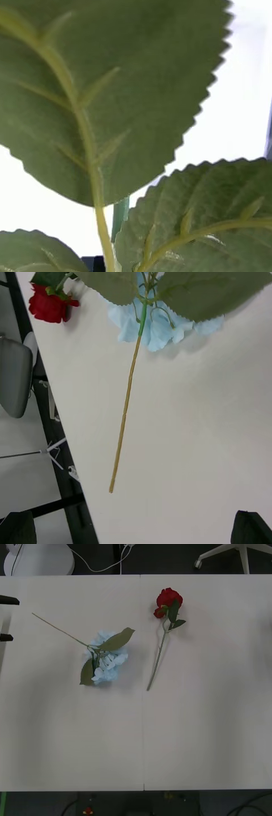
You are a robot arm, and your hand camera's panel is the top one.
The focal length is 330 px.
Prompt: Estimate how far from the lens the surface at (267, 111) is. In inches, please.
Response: 10.4 inches

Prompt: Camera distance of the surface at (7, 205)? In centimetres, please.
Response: 26.2 centimetres

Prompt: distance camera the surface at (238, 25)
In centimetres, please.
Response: 26.1 centimetres

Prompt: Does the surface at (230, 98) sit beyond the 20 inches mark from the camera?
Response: no

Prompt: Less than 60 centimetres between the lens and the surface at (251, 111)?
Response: yes

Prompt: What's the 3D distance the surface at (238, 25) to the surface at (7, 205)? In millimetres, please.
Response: 233 millimetres

